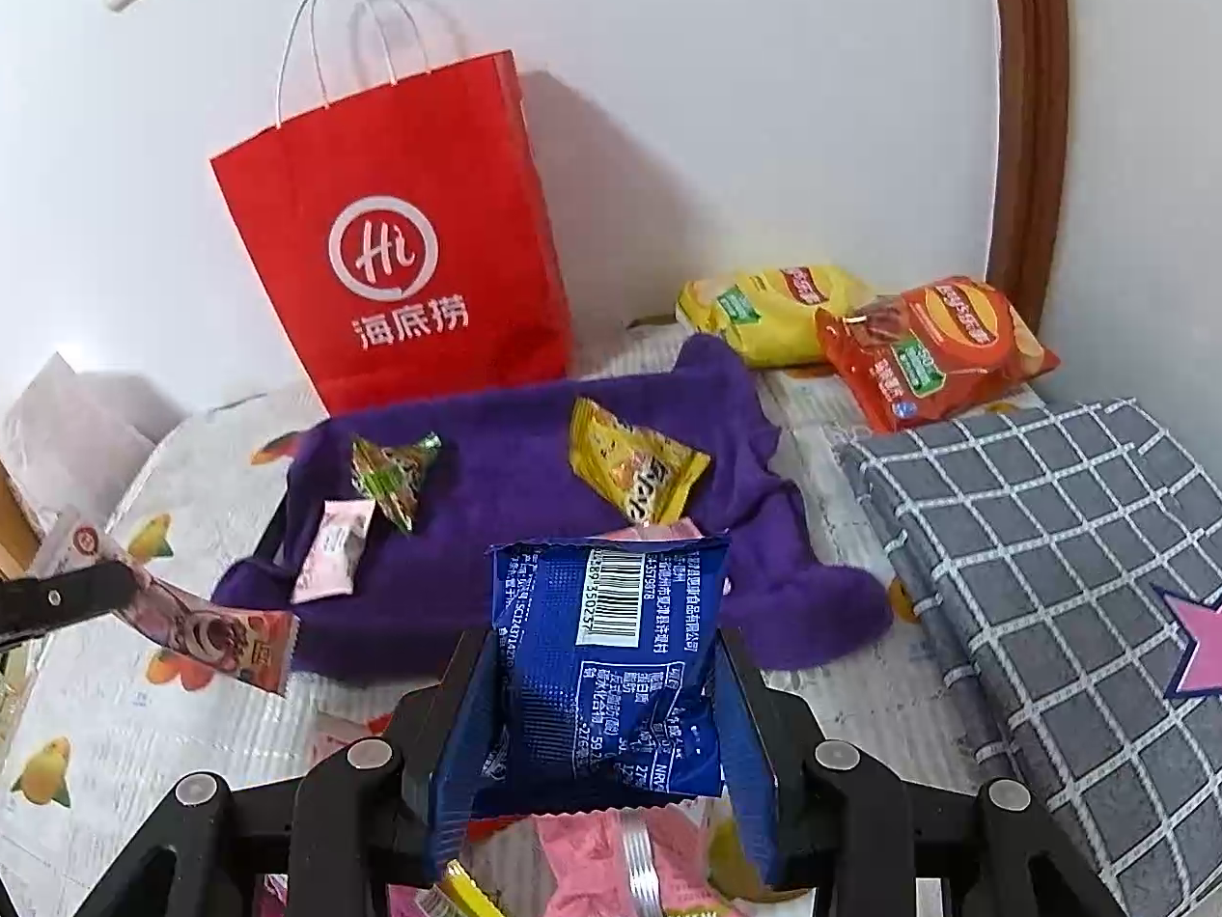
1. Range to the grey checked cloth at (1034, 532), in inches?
~10.6 inches.
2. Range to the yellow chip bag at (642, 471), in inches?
~13.5 inches.
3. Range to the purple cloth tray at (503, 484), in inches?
~15.8 inches.
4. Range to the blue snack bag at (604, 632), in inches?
~4.5 inches.
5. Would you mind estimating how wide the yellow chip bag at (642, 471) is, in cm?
~4.7 centimeters.
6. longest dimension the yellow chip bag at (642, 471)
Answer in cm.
~7.9 centimeters.
